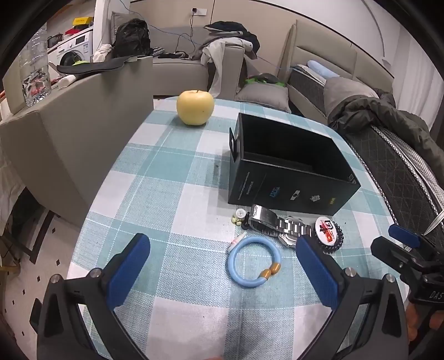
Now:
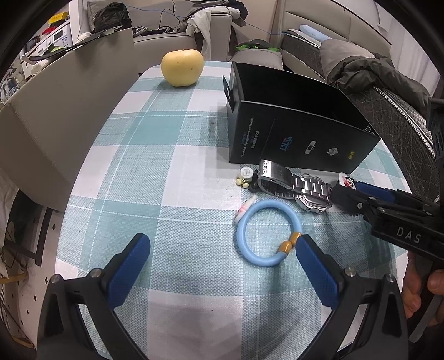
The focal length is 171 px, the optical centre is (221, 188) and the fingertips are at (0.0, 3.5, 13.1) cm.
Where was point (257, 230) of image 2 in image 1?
[245, 259]
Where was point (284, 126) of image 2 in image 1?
[273, 179]
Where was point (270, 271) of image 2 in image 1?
[251, 291]
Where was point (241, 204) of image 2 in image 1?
[233, 238]
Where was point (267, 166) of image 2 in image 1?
[256, 210]
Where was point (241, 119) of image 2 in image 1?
[240, 172]
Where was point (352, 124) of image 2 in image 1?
[335, 175]
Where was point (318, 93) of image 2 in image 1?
[312, 143]
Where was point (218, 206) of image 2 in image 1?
[215, 238]
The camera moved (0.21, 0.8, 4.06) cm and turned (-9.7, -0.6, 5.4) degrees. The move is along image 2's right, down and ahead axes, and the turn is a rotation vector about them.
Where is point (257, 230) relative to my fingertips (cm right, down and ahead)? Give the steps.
Match in image 1: (245, 259)
Lens distortion: small
Corrected for the turn = (245, 259) rotated by (9.7, 0.6, -5.4) degrees = (250, 225)
Shift in x = 250 - 257 = -7 px, too small to triangulate
Estimated depth ≈ 13.7 cm
Right of the camera ≈ 3.0 cm
Down from the camera ≈ 3.5 cm
From the fingertips = (right, down, depth) - fingertips = (3.0, 3.5, 13.7) - (0.0, 3.5, 13.1) = (3.0, 0.0, 0.6) cm
Between the fingers? maybe
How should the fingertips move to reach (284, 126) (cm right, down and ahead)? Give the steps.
Match in image 1: (273, 179)
Lens distortion: too large to triangulate
Estimated depth ≈ 13.1 cm
Right of the camera ≈ 5.3 cm
Down from the camera ≈ -5.3 cm
From the fingertips = (right, down, depth) - fingertips = (5.3, -5.3, 13.1) - (0.0, 3.5, 13.1) = (5.3, -8.8, 0.0) cm
Between the fingers? no
